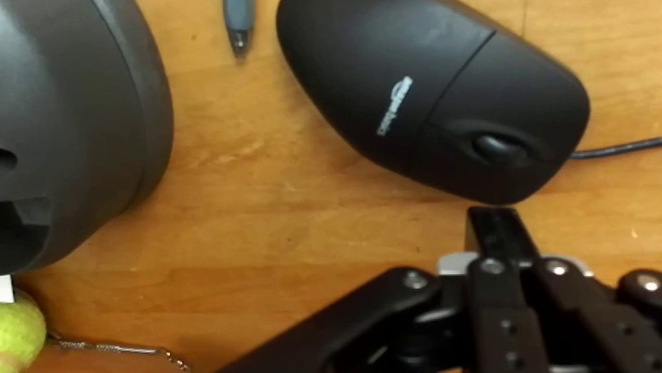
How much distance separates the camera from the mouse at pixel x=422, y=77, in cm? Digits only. 16.0
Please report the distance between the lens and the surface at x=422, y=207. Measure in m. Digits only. 0.224
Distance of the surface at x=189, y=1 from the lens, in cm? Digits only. 20.8
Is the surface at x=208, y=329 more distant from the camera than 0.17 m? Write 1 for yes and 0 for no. 1
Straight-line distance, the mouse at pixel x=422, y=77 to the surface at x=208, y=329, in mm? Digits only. 227
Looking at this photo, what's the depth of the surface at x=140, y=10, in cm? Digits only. 21.6
